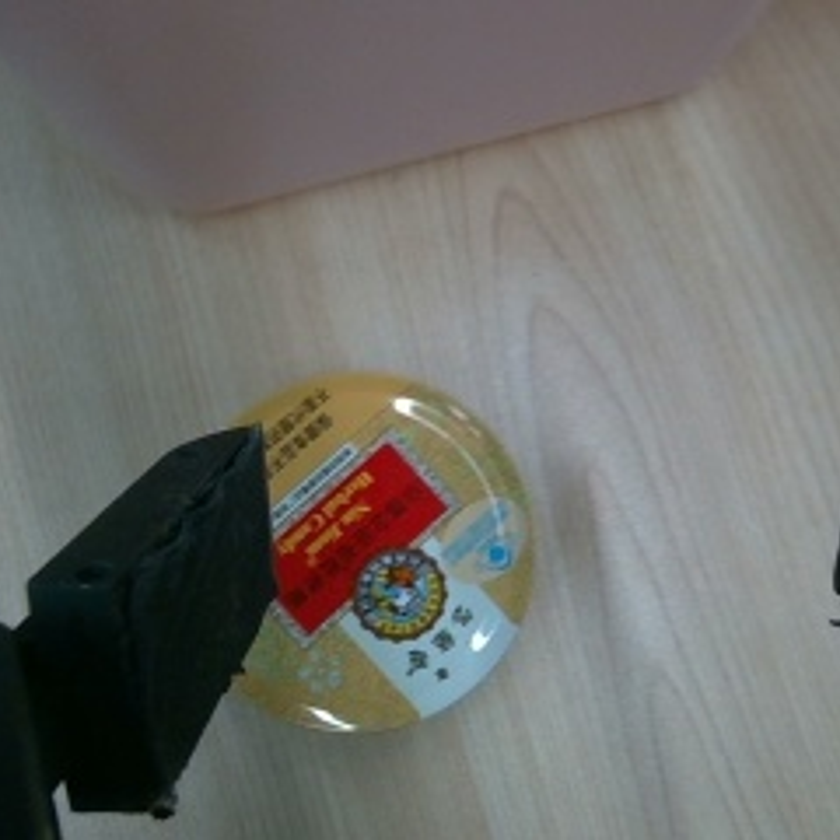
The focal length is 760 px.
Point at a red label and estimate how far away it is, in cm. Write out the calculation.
Location: (379, 509)
Opposite edges: (282, 596), (416, 474)
Apparent size = sqrt((416 - 282)^2 + (596 - 474)^2) = 181 px
Actual size ≈ 3.5 cm
Depth = focal length * actual size / apparent size = 760 * 3.5 / 181 = 14.7 cm
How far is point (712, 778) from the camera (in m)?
0.175
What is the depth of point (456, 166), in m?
0.183
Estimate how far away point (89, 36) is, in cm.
10.5
